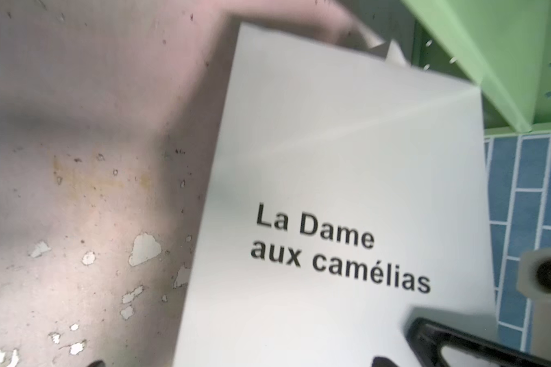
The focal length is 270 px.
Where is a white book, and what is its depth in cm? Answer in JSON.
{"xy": [344, 238], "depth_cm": 16.1}
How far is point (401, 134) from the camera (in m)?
0.179
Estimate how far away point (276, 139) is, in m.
0.165
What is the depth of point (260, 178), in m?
0.158
